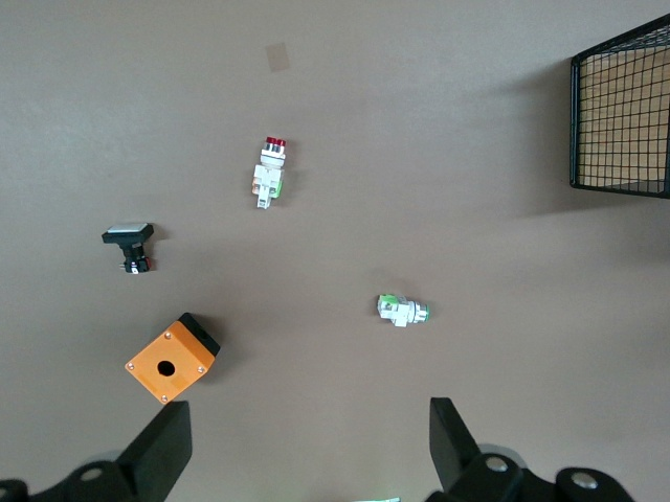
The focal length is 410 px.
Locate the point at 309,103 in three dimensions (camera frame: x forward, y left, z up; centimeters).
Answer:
(48.3, 3.5, 18.2)

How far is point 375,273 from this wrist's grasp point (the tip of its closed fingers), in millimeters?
377

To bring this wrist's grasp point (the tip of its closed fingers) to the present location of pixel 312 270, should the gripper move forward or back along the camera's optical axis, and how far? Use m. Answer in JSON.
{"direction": "forward", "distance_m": 0.368}

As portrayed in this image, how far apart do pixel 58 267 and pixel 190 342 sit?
0.21 metres

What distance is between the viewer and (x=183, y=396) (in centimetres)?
57.4

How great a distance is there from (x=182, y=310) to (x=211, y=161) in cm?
20.2

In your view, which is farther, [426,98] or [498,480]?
[426,98]

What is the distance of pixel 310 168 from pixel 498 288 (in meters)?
0.29

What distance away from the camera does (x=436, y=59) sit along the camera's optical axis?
1.554ft

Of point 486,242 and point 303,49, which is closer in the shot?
point 303,49

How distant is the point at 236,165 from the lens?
1.639ft

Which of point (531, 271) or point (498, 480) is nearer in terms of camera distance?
point (498, 480)

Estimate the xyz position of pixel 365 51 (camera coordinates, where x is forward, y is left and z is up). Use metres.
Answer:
(0.471, -0.032, 0.238)

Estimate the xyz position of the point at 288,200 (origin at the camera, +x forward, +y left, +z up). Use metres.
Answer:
(0.510, 0.063, 0.069)

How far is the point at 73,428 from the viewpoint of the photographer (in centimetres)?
58.4

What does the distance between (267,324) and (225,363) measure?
8.4 centimetres

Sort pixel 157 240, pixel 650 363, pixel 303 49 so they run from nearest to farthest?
pixel 303 49 < pixel 157 240 < pixel 650 363

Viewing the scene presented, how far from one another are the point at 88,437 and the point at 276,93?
555mm

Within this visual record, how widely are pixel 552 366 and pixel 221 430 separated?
484 mm

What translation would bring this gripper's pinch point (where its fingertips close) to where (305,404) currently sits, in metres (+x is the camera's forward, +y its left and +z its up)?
(0.416, 0.037, -0.151)

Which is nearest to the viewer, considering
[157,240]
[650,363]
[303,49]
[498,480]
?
[498,480]

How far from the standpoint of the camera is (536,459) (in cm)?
60.9

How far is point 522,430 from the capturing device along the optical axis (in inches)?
23.48

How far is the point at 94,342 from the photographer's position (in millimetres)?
552

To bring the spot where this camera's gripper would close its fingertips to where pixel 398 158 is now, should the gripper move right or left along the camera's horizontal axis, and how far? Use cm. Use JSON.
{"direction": "right", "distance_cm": 8.4}

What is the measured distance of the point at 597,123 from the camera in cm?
48.4

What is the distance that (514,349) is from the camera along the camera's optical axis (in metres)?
0.56
